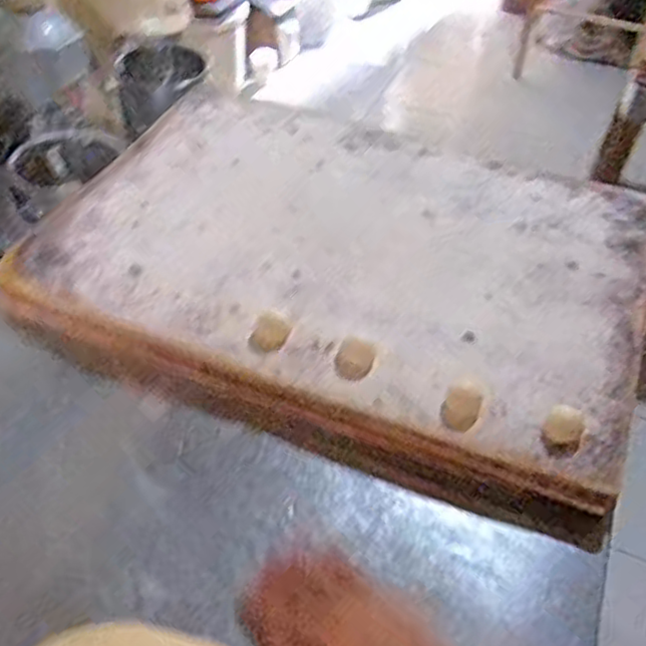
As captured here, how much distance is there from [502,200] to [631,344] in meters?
0.215

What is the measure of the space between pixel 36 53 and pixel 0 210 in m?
0.426

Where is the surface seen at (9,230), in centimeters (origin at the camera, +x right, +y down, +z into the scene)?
(-84.8, -25.1, 192.0)

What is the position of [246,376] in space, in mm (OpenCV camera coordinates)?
(-68, 48, 624)

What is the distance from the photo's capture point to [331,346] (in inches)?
24.47

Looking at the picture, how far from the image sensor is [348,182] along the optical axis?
2.622 ft

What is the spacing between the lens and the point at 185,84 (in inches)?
77.00

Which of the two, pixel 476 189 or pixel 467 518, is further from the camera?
pixel 476 189

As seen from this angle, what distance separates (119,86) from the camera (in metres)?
1.941

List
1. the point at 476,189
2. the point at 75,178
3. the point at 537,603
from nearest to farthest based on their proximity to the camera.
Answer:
the point at 537,603 → the point at 476,189 → the point at 75,178

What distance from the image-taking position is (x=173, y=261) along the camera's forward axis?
2.315 ft

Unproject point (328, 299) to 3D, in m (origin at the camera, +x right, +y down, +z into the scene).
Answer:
(0.005, -0.023, 0.682)

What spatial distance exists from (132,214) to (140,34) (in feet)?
4.384

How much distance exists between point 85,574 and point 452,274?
422 millimetres

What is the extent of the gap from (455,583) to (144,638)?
22.6 cm

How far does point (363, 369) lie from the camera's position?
604 millimetres

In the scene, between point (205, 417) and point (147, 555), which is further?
point (205, 417)

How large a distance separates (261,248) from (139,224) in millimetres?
133

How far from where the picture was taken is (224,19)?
8.463 ft

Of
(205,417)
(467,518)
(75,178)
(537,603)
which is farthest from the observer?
(75,178)

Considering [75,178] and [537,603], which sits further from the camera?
[75,178]

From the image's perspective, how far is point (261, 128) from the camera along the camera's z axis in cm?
90.2

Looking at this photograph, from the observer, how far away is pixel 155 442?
0.594 meters
